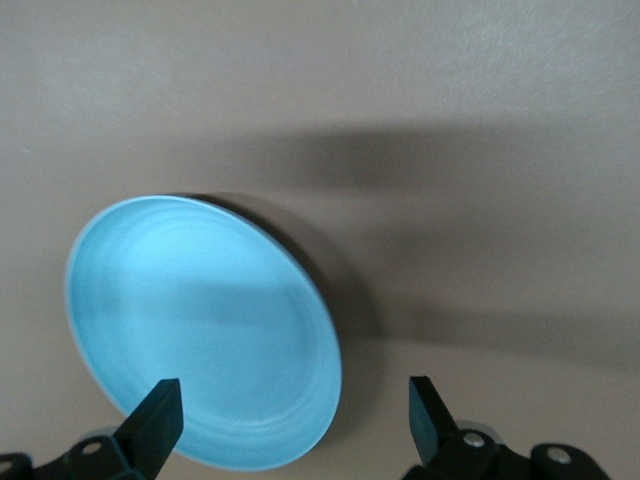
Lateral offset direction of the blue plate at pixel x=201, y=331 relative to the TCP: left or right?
Left

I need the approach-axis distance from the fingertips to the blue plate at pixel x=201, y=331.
Around 10.8 centimetres

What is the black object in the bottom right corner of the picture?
A gripper finger

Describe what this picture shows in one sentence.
A round, light blue plate rests on a plain greyish-beige surface with shadows across it, and two black gripper fingers reach in from the bottom edge.

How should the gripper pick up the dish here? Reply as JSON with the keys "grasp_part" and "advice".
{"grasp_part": "rim", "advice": "Place one finger on each side of the rim's edge, close gently, and lift slowly so the dish does not tip."}

